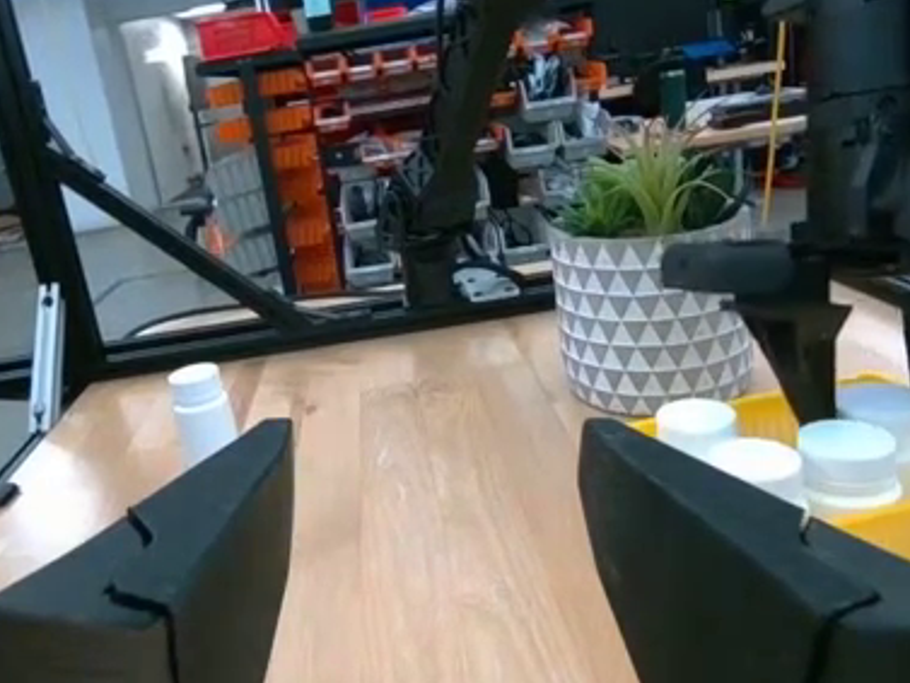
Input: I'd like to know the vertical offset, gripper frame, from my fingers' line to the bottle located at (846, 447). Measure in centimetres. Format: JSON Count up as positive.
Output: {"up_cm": -11}
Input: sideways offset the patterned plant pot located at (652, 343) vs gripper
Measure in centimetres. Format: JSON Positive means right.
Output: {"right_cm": 18}
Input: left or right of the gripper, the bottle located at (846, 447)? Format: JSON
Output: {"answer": "right"}
